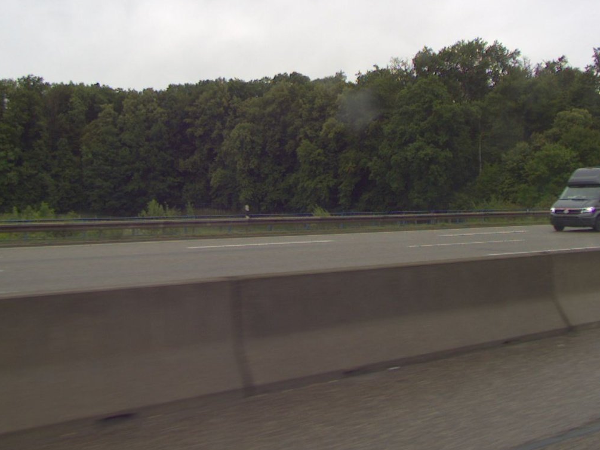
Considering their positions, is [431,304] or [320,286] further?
[431,304]

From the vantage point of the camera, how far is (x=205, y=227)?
79.8 ft

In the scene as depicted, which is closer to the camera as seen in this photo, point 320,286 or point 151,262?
point 320,286

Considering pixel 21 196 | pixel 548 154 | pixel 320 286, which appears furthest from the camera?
pixel 548 154

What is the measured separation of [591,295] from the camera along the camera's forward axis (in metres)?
7.24

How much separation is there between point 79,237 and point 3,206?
11871 millimetres

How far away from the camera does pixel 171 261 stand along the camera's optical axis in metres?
12.6

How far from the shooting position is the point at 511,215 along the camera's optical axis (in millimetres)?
37635

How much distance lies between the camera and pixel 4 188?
949 cm

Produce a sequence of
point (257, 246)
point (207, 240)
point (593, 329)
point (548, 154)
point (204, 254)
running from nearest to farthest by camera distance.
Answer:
1. point (593, 329)
2. point (204, 254)
3. point (257, 246)
4. point (207, 240)
5. point (548, 154)

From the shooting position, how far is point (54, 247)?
1627cm

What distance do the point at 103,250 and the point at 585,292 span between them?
12252 mm

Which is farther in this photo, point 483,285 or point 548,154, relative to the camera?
point 548,154

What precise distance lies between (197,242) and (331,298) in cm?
1409

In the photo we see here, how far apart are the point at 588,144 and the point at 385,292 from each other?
84.8m

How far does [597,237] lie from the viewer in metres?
7.74

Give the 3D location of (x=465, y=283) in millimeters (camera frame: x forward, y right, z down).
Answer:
(6062, 1593, 539)

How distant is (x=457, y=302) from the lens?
235 inches

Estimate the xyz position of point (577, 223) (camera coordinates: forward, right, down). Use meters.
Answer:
(29.98, 13.09, -0.15)

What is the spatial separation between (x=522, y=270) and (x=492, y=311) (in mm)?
718

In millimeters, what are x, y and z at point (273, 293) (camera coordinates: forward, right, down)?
(4680, -221, 514)

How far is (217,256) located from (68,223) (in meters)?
10.0

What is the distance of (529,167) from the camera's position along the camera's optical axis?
81573mm
